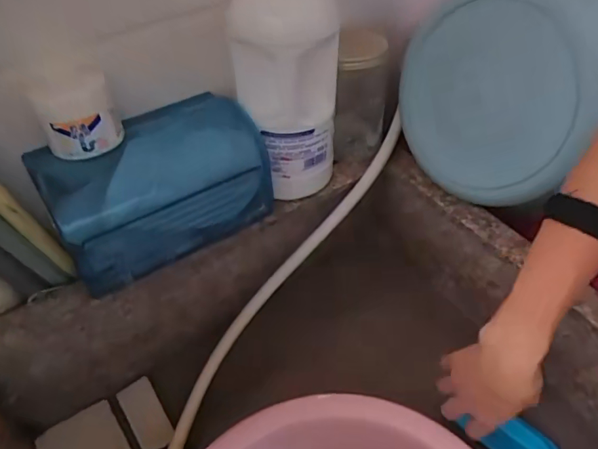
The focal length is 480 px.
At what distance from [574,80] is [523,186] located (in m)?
0.137

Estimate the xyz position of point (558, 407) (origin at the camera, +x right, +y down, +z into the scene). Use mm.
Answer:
(309, 218, 578)

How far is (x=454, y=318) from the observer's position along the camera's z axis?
67.5cm

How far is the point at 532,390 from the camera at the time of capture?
398 millimetres

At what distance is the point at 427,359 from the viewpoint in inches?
27.16

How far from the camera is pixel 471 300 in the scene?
64.7 cm

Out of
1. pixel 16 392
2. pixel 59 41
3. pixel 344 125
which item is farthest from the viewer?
pixel 344 125

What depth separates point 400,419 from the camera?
1.618ft

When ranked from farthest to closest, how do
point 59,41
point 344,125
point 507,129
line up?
point 344,125 > point 507,129 > point 59,41

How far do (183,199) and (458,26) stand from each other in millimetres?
346

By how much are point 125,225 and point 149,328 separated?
0.182m

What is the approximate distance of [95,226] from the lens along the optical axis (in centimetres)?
45.6

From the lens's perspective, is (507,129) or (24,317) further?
(507,129)

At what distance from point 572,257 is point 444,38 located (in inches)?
11.42

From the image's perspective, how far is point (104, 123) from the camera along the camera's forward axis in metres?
0.451

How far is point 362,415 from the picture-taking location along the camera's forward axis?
19.63 inches

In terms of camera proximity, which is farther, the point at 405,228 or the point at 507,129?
the point at 405,228

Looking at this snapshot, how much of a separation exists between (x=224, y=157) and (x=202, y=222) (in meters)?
0.073

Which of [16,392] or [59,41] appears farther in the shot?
[16,392]

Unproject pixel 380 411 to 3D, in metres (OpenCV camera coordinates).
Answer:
(0.084, 0.192, 0.498)

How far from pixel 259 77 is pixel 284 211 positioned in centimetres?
16.3

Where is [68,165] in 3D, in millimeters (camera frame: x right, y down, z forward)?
(-216, -56, 455)

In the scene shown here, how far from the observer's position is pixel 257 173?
0.521 metres
